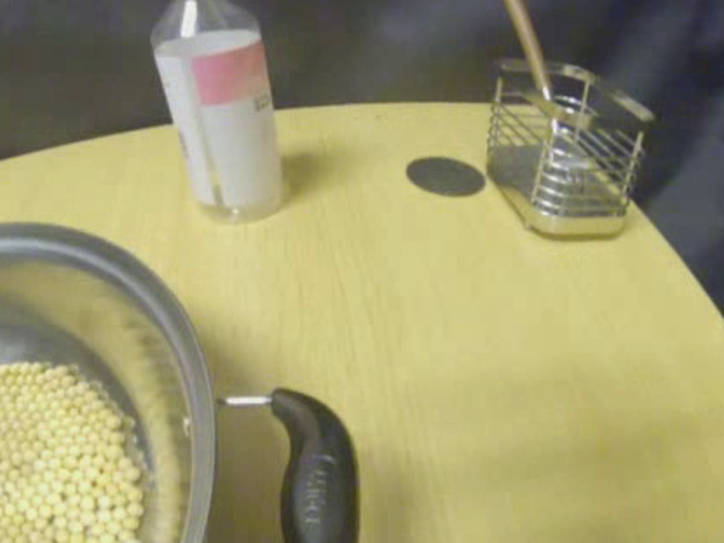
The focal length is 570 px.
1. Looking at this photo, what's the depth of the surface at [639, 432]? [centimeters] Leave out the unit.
24
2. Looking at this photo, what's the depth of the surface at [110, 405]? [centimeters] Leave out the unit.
22
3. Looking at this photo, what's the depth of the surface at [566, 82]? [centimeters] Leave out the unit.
38
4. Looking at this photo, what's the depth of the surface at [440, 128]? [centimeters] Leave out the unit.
49
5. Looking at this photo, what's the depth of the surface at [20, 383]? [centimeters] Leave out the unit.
23
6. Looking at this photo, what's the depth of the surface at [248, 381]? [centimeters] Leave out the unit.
26
